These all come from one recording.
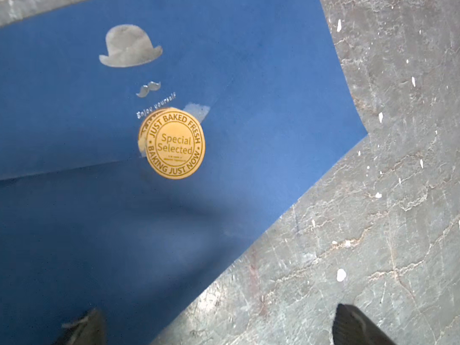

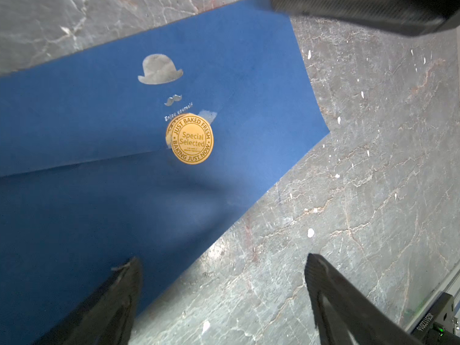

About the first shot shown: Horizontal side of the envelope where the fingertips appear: right
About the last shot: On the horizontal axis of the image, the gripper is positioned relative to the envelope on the right.
